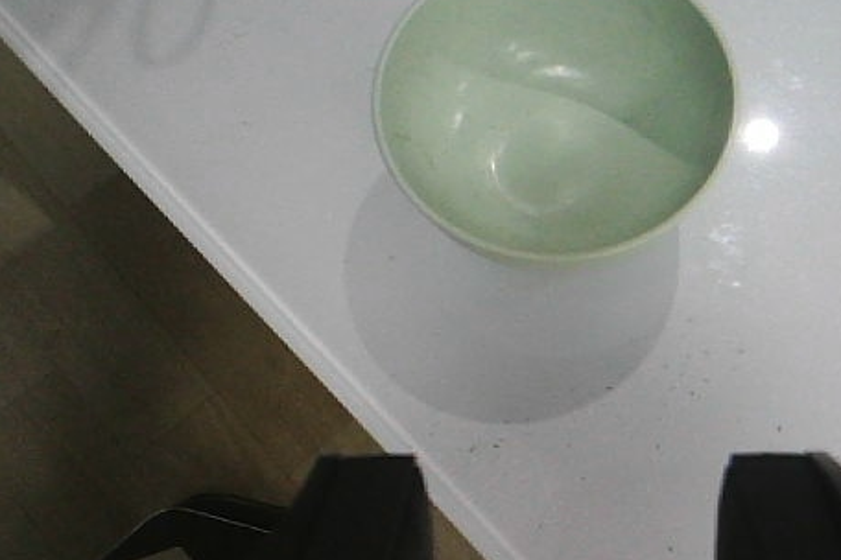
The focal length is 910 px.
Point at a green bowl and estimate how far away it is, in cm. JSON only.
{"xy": [556, 89], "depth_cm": 38.0}
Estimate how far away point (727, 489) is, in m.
0.11
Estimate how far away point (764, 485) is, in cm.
10.3
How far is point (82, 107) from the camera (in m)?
0.40
